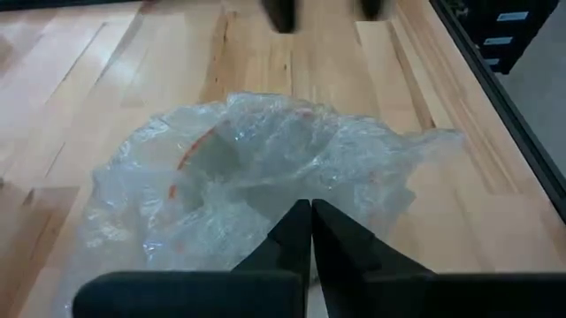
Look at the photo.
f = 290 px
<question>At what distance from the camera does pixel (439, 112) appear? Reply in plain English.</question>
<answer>I'd say 28.6 centimeters.</answer>
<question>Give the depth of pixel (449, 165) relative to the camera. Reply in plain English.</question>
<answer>Its depth is about 24.8 centimeters.</answer>
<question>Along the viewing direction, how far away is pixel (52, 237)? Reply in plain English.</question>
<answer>Approximately 23.4 centimeters.</answer>
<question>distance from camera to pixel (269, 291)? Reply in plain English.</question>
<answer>Its depth is about 3.5 centimeters.</answer>
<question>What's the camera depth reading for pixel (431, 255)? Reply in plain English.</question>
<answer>Roughly 20.3 centimeters from the viewpoint.</answer>
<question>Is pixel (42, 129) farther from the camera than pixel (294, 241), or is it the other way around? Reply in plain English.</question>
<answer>pixel (42, 129)</answer>
